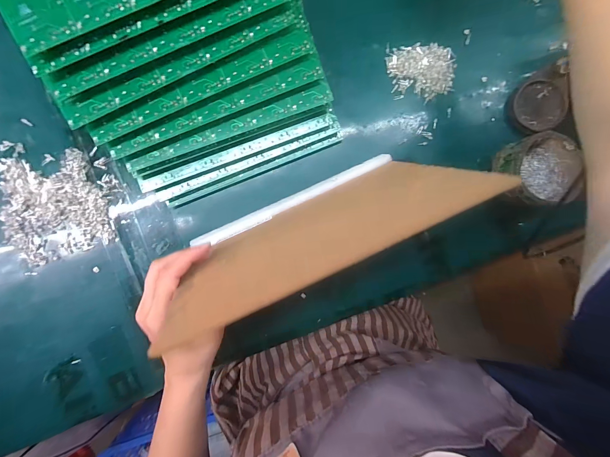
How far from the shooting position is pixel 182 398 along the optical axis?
270 mm

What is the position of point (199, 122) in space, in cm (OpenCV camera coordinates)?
(-10.6, -10.7, 28.5)

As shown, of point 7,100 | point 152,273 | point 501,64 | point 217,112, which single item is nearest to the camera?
point 152,273

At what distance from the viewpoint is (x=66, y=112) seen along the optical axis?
0.831 ft

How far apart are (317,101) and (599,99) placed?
248 millimetres

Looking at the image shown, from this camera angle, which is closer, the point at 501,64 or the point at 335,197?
the point at 335,197

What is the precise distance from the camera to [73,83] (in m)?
0.244

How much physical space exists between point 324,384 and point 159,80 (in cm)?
33.8

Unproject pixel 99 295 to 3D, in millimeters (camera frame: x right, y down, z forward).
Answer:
(-245, 79, 337)

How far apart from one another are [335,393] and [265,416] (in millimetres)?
75

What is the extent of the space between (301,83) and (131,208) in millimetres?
244

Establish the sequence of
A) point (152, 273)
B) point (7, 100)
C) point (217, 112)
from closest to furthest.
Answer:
point (152, 273)
point (217, 112)
point (7, 100)

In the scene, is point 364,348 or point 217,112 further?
point 364,348

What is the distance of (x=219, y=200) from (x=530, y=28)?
46.5 cm

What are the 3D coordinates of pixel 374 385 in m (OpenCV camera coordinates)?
(0.056, 0.127, 0.229)

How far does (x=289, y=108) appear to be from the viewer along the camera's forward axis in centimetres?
30.5

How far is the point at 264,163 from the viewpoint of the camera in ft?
1.118

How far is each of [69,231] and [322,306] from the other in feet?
1.040

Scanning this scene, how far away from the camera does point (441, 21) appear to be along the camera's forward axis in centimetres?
37.3

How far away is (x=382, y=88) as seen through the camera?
362 mm

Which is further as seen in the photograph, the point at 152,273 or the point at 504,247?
the point at 504,247

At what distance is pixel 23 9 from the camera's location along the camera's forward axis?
21.8cm

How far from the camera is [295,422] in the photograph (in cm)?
24.4
